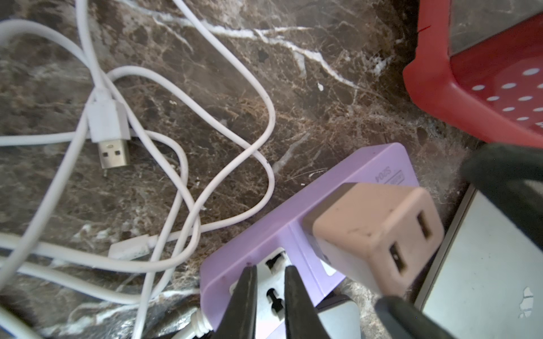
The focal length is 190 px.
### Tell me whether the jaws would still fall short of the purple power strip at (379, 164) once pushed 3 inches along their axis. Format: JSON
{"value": false}

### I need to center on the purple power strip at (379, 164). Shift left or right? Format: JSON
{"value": "right"}

